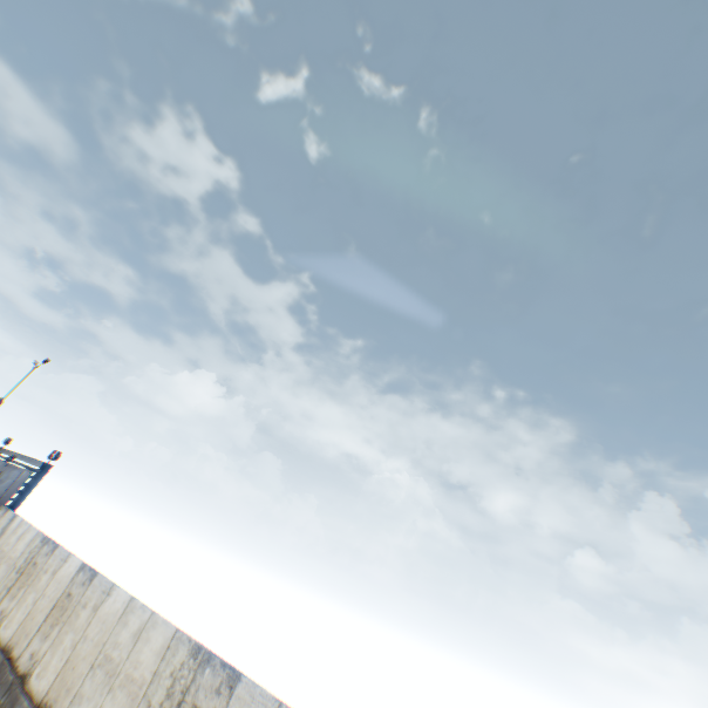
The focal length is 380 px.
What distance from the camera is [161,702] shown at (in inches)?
315

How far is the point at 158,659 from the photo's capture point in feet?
28.6

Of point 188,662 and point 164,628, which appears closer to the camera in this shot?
point 188,662

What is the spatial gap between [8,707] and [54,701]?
1970 mm

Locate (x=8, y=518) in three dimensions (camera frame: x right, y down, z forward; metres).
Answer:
(-16.63, 7.94, 17.82)

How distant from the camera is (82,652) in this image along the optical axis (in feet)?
33.0

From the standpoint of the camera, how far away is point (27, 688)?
10183mm

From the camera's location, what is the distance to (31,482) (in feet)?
66.7

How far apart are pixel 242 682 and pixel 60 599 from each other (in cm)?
866

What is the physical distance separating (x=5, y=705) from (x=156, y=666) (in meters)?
5.73

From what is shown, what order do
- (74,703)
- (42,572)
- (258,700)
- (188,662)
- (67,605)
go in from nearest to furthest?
(258,700)
(188,662)
(74,703)
(67,605)
(42,572)

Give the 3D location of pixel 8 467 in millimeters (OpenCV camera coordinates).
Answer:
(-21512, 7061, 23105)

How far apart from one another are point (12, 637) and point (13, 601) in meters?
1.67

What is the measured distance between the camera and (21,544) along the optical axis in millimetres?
15579

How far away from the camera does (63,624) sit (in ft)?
36.6

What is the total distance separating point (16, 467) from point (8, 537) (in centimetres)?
765

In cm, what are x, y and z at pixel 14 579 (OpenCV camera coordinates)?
(-1296, 862, 1409)

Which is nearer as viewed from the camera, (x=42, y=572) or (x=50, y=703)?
(x=50, y=703)

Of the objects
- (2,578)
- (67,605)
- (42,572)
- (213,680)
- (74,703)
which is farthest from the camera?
(2,578)

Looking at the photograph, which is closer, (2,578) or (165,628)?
(165,628)

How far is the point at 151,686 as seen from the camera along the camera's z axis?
8.37m

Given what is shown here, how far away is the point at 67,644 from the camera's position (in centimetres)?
1053

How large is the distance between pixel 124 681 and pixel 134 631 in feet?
3.48
